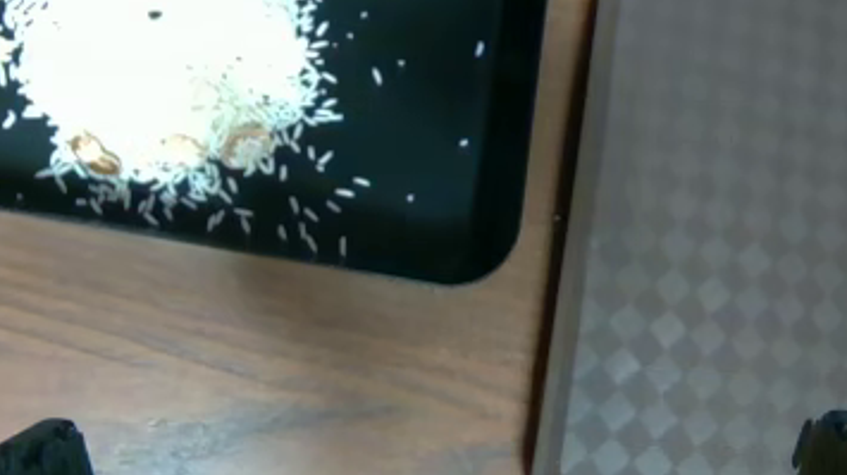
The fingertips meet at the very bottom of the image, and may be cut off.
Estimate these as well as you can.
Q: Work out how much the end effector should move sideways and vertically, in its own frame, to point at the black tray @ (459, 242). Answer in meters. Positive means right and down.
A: (0.008, 0.082)
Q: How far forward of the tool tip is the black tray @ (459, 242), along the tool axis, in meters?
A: 0.194
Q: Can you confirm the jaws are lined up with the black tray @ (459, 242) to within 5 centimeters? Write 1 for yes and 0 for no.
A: 0
